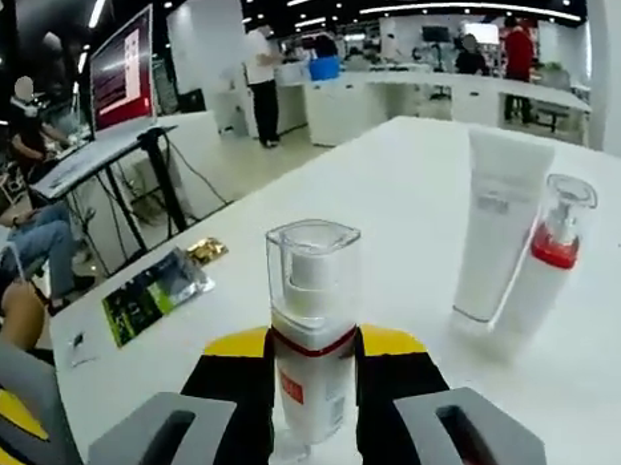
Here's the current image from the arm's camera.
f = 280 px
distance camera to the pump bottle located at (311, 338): 9 cm
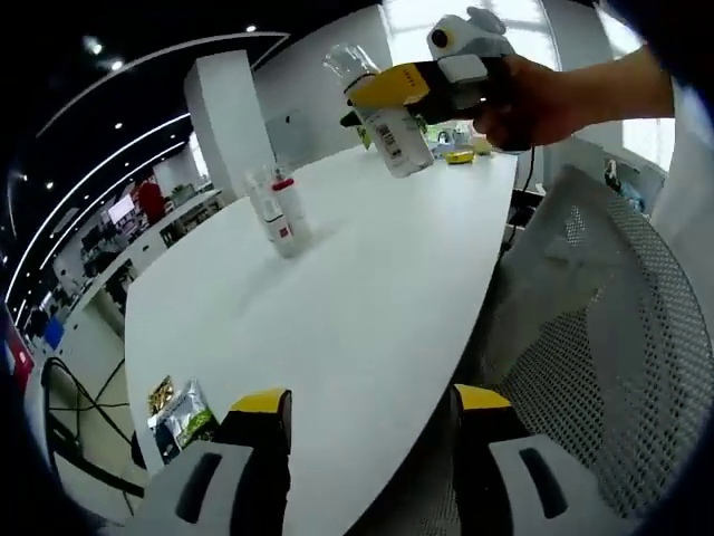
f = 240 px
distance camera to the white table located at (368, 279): 32 cm
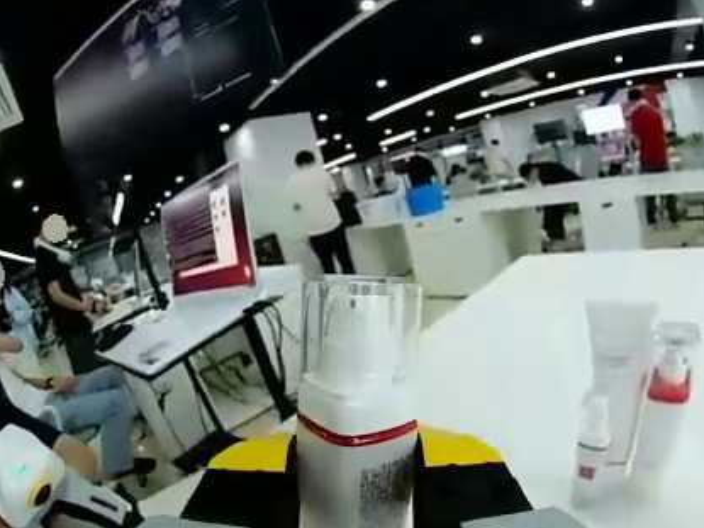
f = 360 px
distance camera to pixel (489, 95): 508 cm
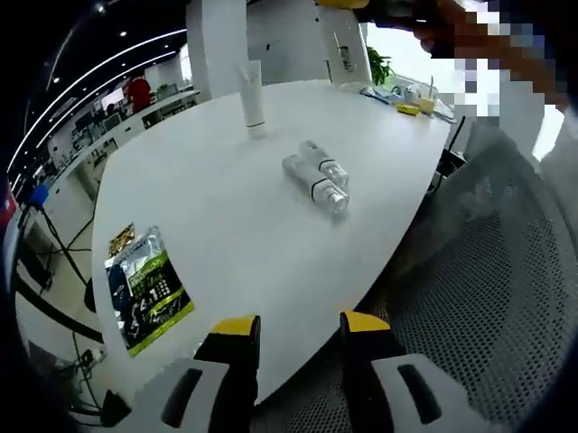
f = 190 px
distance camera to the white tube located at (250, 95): 31 cm
